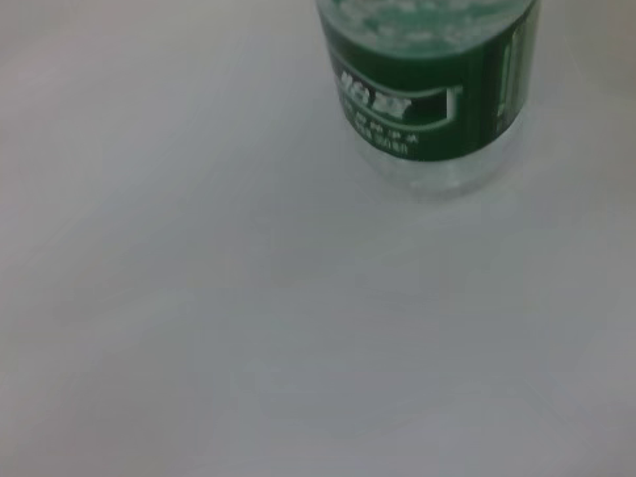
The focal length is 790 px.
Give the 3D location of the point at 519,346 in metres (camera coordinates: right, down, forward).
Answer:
(0.062, 0.033, 0.240)

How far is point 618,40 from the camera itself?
278 mm

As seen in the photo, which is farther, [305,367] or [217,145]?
[217,145]

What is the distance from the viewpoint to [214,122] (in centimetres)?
29.1

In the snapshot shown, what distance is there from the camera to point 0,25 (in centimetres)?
32.8

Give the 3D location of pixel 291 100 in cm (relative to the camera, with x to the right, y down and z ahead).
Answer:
(-1.0, -5.0, 28.9)

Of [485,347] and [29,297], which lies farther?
[29,297]

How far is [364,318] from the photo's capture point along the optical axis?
0.251 metres

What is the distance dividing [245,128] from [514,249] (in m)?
0.105

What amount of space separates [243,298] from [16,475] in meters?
0.087

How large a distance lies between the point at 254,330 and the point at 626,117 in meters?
0.143

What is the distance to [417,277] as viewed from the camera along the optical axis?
10.00 inches

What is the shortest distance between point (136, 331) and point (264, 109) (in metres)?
0.091

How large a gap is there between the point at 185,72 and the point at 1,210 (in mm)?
82

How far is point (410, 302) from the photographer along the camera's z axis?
0.251m

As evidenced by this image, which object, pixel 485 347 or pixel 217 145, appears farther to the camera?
pixel 217 145

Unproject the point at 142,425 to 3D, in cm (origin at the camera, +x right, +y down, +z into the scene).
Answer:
(-5.4, 5.8, 24.9)

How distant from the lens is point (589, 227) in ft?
0.826

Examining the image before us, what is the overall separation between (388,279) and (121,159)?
0.354 feet

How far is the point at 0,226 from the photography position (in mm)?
288

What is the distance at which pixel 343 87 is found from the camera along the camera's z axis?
0.749 ft
